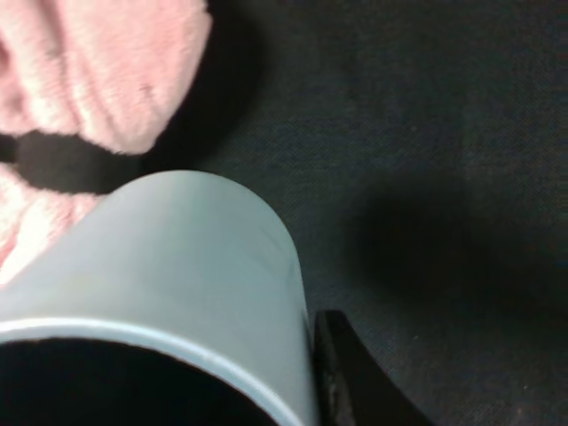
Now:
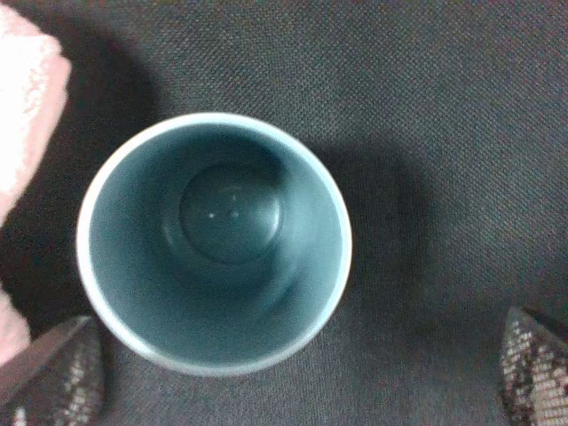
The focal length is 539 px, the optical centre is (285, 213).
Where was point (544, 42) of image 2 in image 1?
out of view
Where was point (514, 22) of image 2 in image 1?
out of view
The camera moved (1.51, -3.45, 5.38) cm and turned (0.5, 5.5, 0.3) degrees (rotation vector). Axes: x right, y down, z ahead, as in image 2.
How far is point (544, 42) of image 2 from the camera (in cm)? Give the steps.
Same point in image 1: out of view, so can't triangulate
Depth ~ 25.3 cm
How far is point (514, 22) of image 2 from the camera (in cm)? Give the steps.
Same point in image 1: out of view, so can't triangulate
Depth ~ 25.0 cm
